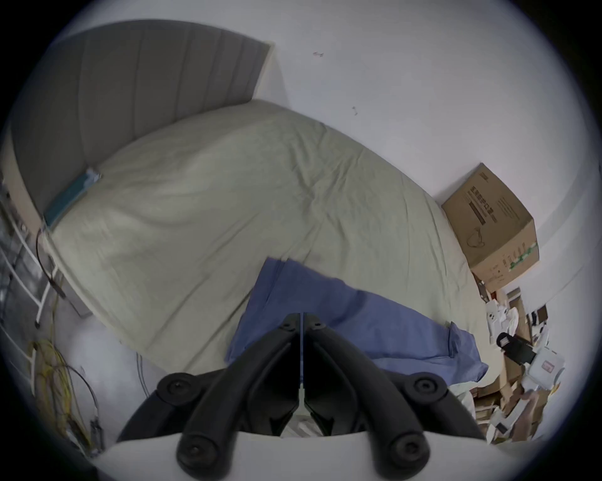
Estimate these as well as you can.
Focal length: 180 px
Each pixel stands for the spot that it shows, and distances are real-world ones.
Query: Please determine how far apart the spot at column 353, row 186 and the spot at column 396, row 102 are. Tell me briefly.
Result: My estimate is 29.4in.
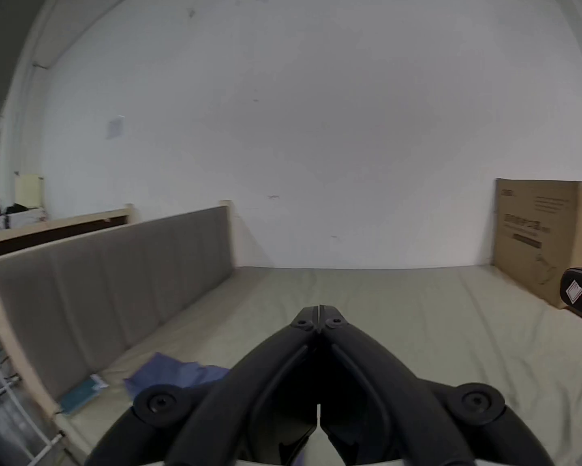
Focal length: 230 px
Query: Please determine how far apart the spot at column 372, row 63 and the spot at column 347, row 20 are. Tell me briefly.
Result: My estimate is 12.9in.
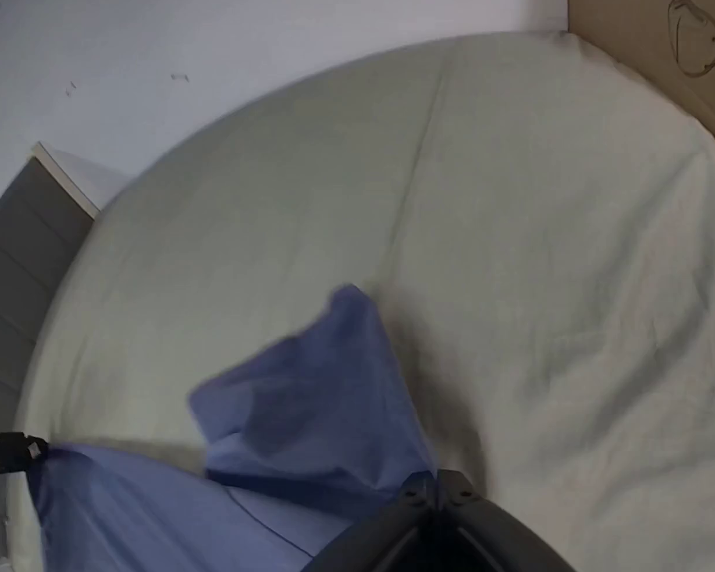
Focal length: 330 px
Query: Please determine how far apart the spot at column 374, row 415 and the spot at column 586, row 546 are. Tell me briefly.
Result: My estimate is 5.1in.
